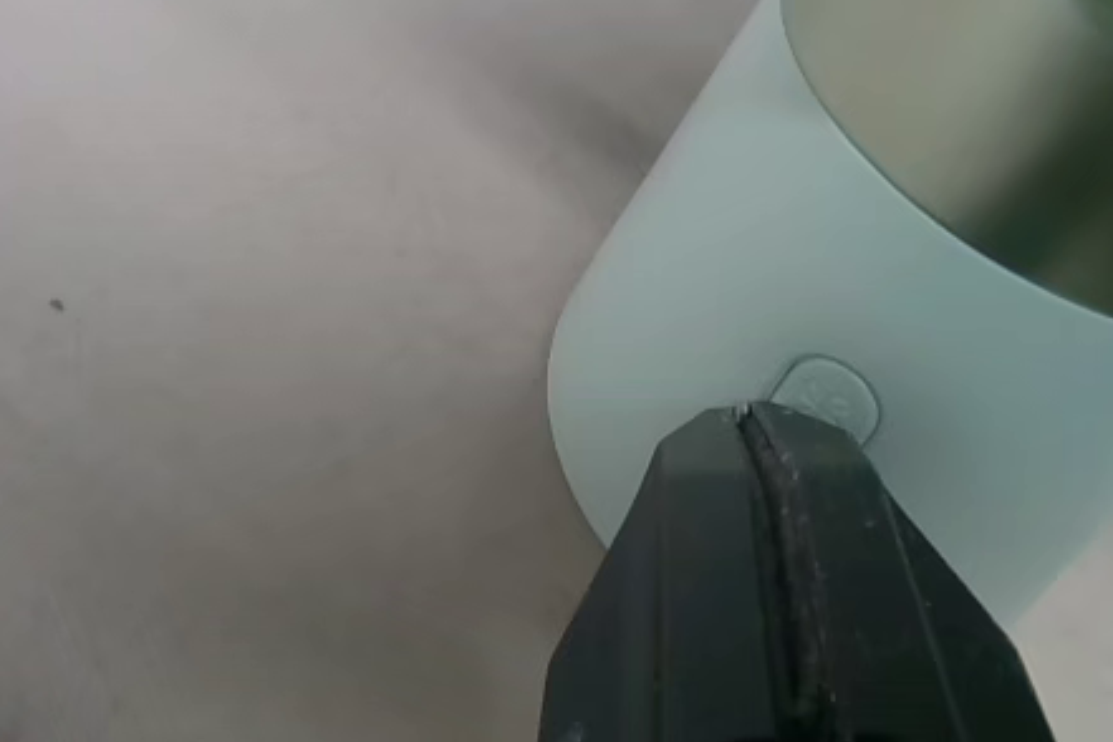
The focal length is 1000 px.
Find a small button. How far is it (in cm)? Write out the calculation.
Position in the image: (831, 387)
Edge pixels: (786, 374), (880, 417)
Size in pixels = √((880 − 786)² + (417 − 374)²) = 103 px
Real size ≈ 1.0 cm
Distance from the camera = focal length × real size ÷ size in pixels = 1000 × 1.0 ÷ 103 = 9.7 cm
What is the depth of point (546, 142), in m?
0.172
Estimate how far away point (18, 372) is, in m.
0.111
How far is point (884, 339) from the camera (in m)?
0.094
